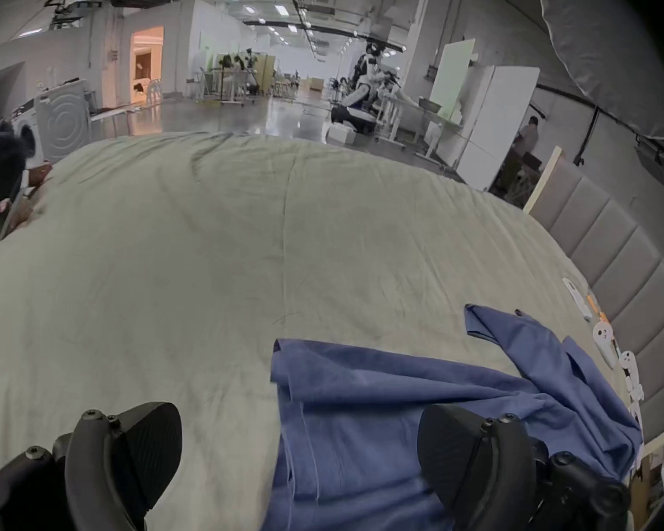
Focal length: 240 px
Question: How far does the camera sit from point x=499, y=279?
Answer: ~39.5cm.

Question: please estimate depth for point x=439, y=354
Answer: ~23.6cm.

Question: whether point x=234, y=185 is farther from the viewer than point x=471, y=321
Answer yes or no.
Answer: Yes.

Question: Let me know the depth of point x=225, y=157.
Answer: ~49.5cm.

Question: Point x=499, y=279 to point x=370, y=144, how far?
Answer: ~316.9cm.

